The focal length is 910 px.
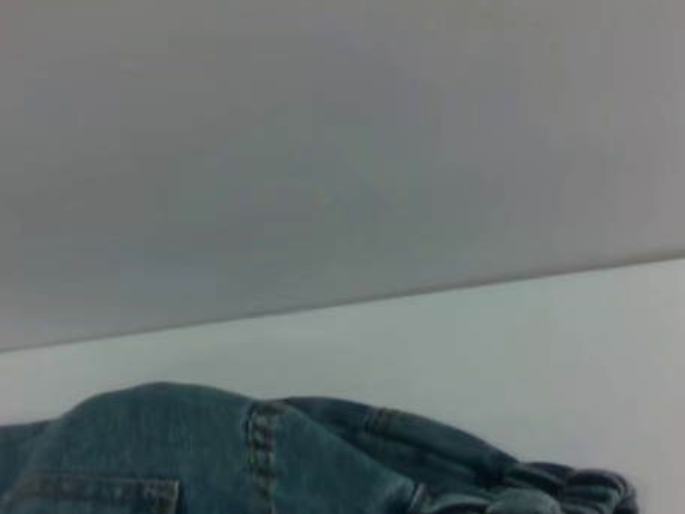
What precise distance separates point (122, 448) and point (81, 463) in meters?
0.020

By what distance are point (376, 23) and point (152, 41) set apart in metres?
0.078

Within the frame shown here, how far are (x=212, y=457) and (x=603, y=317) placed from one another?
15.9cm

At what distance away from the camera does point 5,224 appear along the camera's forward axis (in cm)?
40.6

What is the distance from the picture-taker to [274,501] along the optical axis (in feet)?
1.016

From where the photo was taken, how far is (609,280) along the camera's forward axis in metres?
0.368

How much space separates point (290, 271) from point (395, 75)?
0.396ft

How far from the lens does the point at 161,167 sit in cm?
36.3

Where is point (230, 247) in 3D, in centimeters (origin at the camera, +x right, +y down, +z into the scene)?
(-4.9, -0.4, 39.8)

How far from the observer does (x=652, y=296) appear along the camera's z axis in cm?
35.4

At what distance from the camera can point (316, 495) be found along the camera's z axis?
301 millimetres

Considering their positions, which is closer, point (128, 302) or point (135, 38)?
point (135, 38)

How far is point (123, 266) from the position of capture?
41.8 centimetres

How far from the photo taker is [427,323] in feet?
1.284

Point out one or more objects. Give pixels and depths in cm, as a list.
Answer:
- grey wall [314, 113]: 33.2 cm

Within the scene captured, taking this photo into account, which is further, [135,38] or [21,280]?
[21,280]

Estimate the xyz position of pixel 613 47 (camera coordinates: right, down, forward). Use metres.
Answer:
(0.085, -0.066, 0.294)
